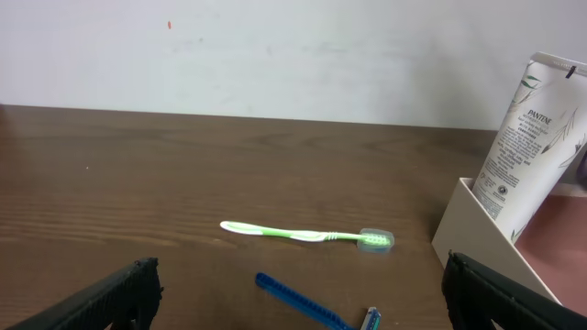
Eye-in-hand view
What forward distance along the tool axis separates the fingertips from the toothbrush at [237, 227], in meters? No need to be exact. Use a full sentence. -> The forward distance from the fingertips along the gripper's pointing direction to the toothbrush at [237, 227] is 0.20 meters.
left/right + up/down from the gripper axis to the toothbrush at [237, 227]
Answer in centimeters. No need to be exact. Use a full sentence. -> Move the gripper 7 centimeters to the left and 14 centimeters down.
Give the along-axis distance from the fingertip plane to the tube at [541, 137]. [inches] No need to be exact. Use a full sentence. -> The remaining forward travel before the fingers are even with the tube at [541, 137] is 5 inches.
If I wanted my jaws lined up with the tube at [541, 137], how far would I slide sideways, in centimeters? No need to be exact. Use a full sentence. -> To line the gripper up with the tube at [541, 137], it needs to move 18 centimeters to the right.
